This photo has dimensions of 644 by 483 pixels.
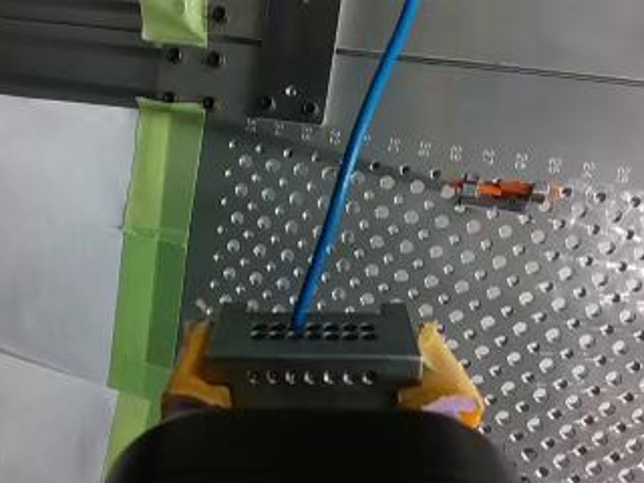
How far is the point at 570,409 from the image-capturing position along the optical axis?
0.392 metres

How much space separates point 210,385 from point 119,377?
0.367 meters

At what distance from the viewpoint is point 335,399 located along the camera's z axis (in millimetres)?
119

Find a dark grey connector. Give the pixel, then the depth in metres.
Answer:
[312, 349], 0.117 metres

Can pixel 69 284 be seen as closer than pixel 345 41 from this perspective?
No

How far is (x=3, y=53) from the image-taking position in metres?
0.464

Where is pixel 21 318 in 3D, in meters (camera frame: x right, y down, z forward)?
(-0.235, 0.061, 0.468)

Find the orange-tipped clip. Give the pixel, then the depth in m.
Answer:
(504, 192), 0.242 m

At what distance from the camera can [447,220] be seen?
399 mm

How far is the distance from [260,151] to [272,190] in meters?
0.028

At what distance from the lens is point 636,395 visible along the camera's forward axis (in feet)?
1.262

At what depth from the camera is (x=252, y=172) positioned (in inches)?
16.63

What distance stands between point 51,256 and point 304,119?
0.222 metres

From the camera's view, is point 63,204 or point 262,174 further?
point 63,204

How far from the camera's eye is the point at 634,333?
38.3 cm

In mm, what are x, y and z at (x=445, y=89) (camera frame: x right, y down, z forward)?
(79, -97, 395)

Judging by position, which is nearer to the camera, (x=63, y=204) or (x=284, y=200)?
(x=284, y=200)

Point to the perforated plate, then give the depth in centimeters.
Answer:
(582, 333), 38.8 centimeters

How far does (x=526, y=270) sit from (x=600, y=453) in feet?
0.414

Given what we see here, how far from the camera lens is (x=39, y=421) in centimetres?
47.2
